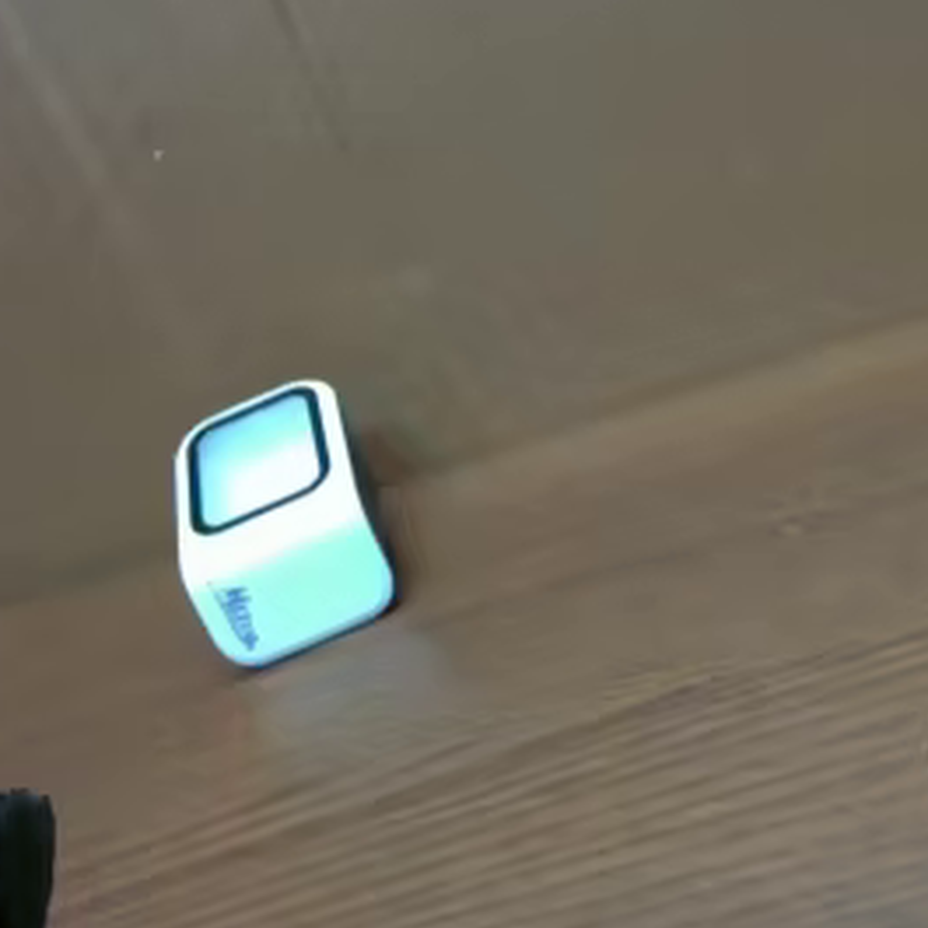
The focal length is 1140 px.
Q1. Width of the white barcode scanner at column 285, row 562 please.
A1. around 9.2 cm

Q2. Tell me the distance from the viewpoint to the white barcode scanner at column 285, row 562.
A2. around 52.0 cm

